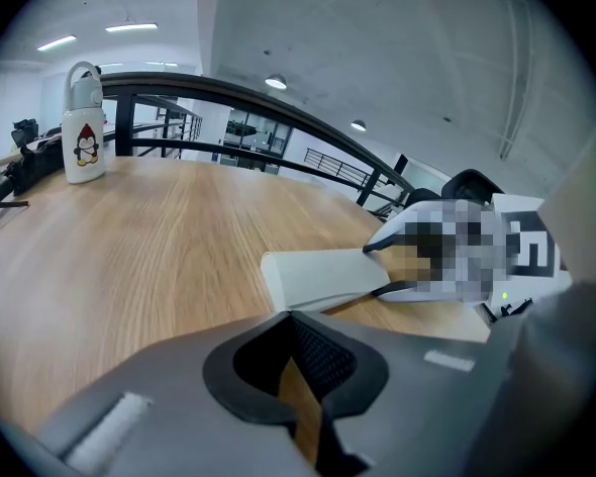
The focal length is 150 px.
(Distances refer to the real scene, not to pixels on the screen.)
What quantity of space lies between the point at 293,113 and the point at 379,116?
200.46 inches

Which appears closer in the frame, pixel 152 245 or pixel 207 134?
pixel 152 245

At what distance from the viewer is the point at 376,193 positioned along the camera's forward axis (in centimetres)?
115.5

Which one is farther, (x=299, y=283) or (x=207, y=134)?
(x=207, y=134)

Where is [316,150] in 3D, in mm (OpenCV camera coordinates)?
(788, -3566, 5613)

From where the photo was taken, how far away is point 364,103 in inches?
137.94

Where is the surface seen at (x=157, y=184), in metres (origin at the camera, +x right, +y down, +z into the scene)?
(-0.242, -0.093, 0.193)

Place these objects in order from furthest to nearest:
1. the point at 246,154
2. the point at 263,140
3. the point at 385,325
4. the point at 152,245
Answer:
the point at 263,140 > the point at 246,154 > the point at 385,325 > the point at 152,245

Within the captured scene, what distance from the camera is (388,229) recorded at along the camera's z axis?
0.542ft

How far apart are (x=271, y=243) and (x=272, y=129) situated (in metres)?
6.447

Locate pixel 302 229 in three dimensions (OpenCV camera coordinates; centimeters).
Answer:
(0.7, -1.4, 24.8)

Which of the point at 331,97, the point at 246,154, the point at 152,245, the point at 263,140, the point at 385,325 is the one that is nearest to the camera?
the point at 152,245

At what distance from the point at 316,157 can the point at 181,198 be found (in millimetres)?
6510

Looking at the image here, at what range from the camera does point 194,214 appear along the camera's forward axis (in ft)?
0.570

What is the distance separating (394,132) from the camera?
369.8 cm

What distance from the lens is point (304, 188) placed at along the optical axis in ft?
1.550

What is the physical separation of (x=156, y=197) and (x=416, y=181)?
20.706 feet

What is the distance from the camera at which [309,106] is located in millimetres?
4518

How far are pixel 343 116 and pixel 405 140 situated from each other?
2197 mm

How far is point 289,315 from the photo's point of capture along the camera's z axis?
101 millimetres

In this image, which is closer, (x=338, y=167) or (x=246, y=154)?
(x=246, y=154)

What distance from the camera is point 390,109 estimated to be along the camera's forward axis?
316.4 centimetres

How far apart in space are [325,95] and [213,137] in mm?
4112
